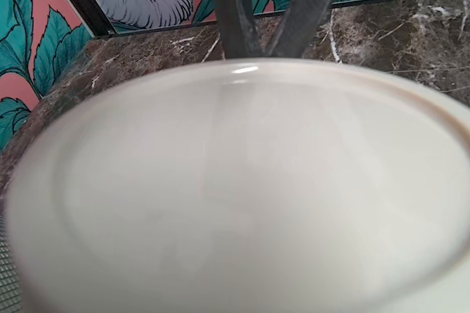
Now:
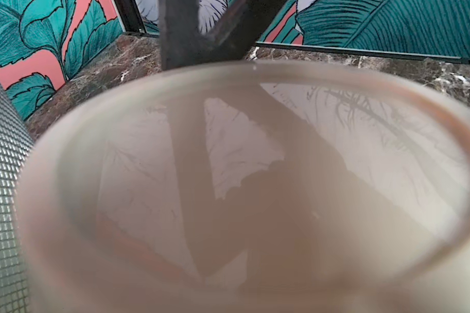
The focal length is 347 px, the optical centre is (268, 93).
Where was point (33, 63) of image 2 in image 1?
[0, 88]
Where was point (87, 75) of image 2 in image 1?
[58, 89]
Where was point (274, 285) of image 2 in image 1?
moved
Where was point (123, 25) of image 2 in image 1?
[90, 30]
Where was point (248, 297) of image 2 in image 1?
moved
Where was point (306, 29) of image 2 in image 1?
out of view
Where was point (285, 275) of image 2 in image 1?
moved
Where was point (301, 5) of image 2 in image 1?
out of view
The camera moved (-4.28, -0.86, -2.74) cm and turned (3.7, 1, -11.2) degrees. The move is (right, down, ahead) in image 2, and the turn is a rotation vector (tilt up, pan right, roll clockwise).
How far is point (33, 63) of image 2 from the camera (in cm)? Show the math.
Same point in image 1: (0, 88)
Lens distortion: small
Corrected for the turn = (0, 88) rotated by (-3.7, -1, 11.2) degrees = (-5, 57)
Parallax in x = -5 - 33 = -38 px
Pixels from centre = -5 - 268 = -273 px
Depth = (focal length * move right - pixels from centre * move ahead) / parallax = (347 * (-4.28) - (-273) * (-2.74)) / (-38) = (-1485.16 - 748.02) / (-38) = -2233.18 / (-38) = 58.8 cm
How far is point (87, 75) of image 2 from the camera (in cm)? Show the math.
Same point in image 1: (58, 89)
Lens distortion: small
Corrected for the turn = (58, 89) rotated by (-3.7, -1, 11.2) degrees = (53, 70)
Parallax in x = 53 - 87 = -34 px
Pixels from centre = 53 - 268 = -215 px
Depth = (focal length * move right - pixels from centre * move ahead) / parallax = (347 * (-4.28) - (-215) * (-2.74)) / (-34) = (-1485.16 - 589.1) / (-34) = -2074.26 / (-34) = 61.0 cm
